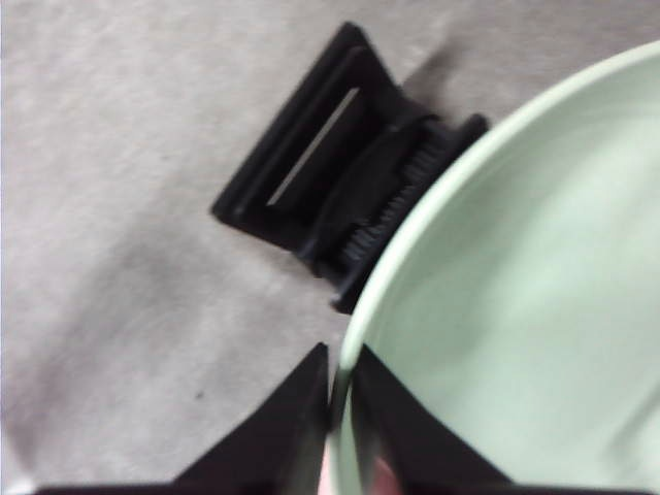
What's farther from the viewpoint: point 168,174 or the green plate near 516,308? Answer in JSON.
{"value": "point 168,174"}
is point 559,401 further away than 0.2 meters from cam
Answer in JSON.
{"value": false}
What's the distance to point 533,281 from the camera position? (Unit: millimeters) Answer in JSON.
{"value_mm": 152}
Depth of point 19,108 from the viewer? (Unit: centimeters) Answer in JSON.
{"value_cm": 44.5}
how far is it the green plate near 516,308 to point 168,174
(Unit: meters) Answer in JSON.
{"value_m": 0.286}
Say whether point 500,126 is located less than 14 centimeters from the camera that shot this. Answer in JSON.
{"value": true}
